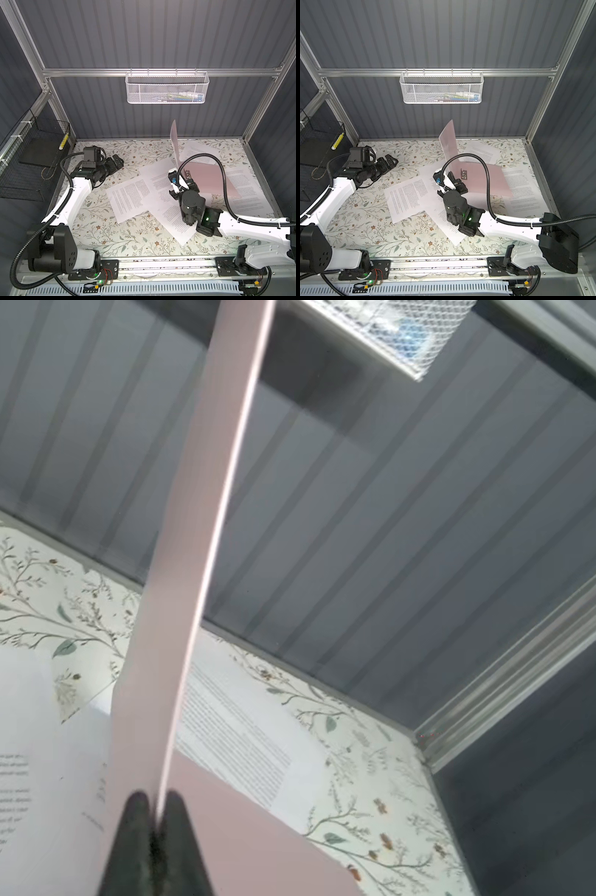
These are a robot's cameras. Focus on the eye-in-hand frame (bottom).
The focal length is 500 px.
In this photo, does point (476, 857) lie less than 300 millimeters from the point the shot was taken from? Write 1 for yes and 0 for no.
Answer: 0
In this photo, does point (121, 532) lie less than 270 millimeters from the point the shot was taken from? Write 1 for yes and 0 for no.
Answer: 0
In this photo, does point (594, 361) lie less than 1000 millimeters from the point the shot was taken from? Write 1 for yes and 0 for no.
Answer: 1
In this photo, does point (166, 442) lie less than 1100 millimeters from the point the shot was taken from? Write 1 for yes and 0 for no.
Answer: 1
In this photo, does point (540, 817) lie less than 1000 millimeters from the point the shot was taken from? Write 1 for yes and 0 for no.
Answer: 1
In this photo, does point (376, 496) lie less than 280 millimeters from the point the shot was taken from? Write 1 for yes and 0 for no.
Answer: 0
